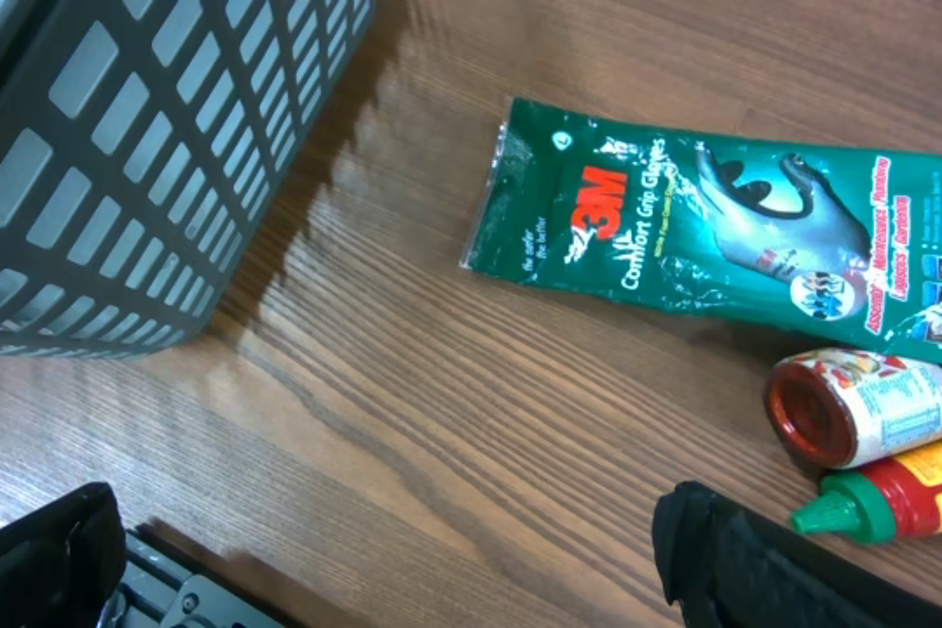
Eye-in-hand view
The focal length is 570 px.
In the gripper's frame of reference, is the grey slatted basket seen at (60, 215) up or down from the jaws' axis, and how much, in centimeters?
You'd move 2 cm up.
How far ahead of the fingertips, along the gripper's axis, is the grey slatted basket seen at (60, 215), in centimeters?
Approximately 10 cm.
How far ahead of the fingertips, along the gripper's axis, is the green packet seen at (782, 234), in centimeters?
Approximately 26 cm.
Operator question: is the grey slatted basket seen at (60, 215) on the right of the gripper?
No.
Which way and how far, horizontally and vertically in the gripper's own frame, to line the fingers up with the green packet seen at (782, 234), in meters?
Shift 0.23 m right and 0.03 m down.
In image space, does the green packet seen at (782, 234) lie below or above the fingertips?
In the photo, the green packet seen at (782, 234) is above the fingertips.
